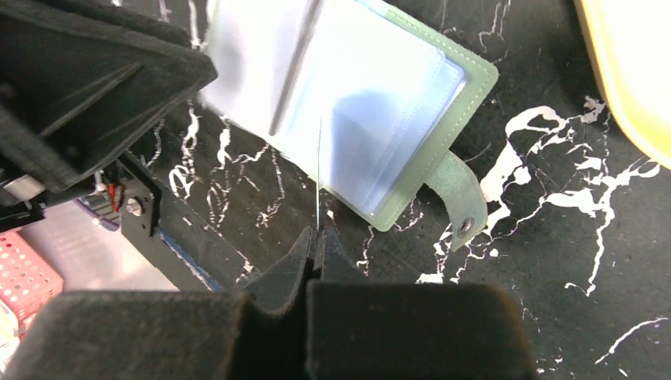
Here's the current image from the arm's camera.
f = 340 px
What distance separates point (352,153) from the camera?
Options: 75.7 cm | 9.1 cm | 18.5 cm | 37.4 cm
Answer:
18.5 cm
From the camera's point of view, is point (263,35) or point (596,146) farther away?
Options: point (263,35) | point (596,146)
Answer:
point (263,35)
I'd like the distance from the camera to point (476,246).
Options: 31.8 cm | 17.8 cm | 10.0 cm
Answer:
17.8 cm
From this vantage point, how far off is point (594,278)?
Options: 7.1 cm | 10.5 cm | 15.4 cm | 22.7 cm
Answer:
15.4 cm
